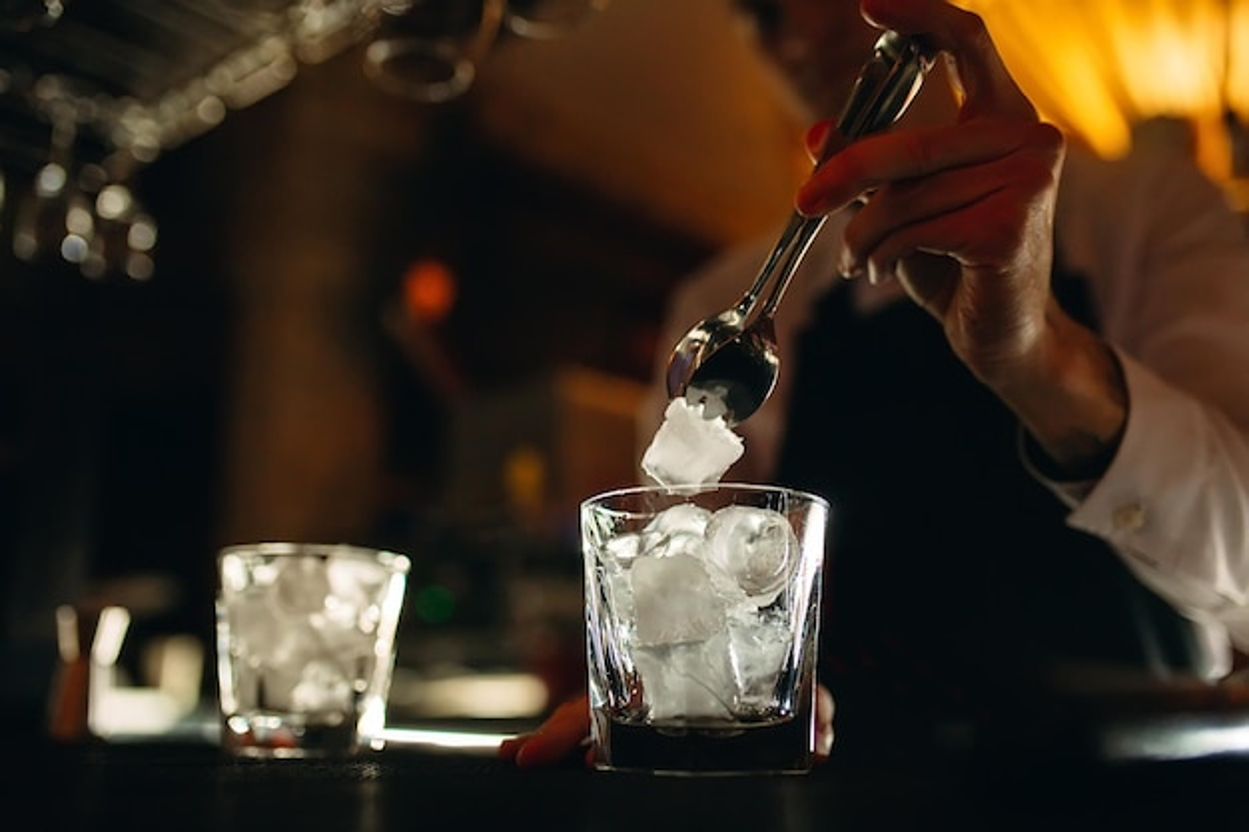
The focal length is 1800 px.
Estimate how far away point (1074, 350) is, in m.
0.818
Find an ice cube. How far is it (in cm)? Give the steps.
Position in the image: (753, 549)
Endpoints: (721, 509), (781, 589)
Apparent size = sqrt((781 - 721)**2 + (589 - 509)**2) = 100 px
Actual size ~ 3.3 cm
Depth = focal length * actual size / apparent size = 1800 * 3.3 / 100 = 59.4 cm
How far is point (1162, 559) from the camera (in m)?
0.889
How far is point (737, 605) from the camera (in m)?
0.603
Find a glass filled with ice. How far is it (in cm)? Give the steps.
Position in the image: (703, 627)
Endpoints: (699, 773), (707, 483)
Apparent size = sqrt((707 - 699)**2 + (773 - 483)**2) = 290 px
Actual size ~ 9.7 cm
Depth = focal length * actual size / apparent size = 1800 * 9.7 / 290 = 60.2 cm
